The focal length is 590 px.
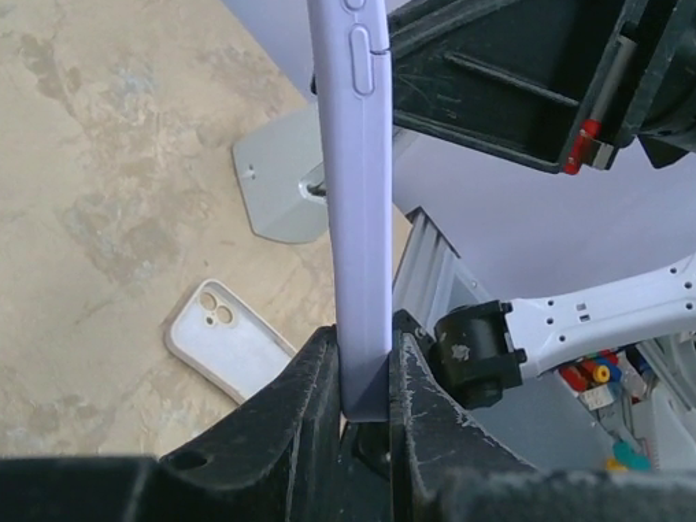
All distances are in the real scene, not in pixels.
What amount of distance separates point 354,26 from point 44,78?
0.45 m

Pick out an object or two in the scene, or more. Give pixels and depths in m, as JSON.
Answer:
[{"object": "lilac phone case", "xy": [352, 185], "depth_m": 0.109}]

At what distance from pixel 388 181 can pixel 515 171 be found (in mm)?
690

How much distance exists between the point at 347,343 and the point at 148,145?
44.6 centimetres

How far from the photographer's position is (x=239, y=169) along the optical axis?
23.09 inches

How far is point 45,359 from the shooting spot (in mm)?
381

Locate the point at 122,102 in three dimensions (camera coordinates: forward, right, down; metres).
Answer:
(0.519, -0.193, -0.137)

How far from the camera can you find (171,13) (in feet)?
2.03

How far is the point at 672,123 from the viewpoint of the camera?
8.69 inches

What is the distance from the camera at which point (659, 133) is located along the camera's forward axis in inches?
9.04

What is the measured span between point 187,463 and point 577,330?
48.0cm

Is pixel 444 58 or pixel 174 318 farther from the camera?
pixel 174 318

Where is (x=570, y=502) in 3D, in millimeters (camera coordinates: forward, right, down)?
(32, 12, 13)

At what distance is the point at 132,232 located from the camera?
0.47 metres

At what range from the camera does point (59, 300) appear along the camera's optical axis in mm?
404

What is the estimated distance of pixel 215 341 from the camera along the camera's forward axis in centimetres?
48.0

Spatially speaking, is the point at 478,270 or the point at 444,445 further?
the point at 478,270

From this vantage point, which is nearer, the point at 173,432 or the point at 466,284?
the point at 173,432
